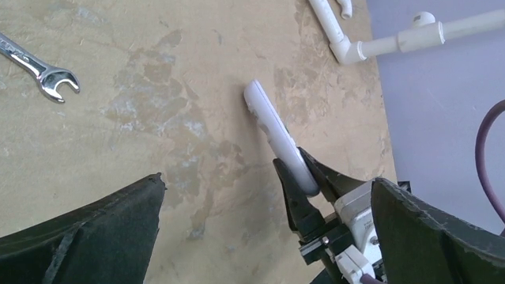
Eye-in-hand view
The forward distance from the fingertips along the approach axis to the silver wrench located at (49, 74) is 11 centimeters.
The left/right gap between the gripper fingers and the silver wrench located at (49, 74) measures 16 centimeters to the left.
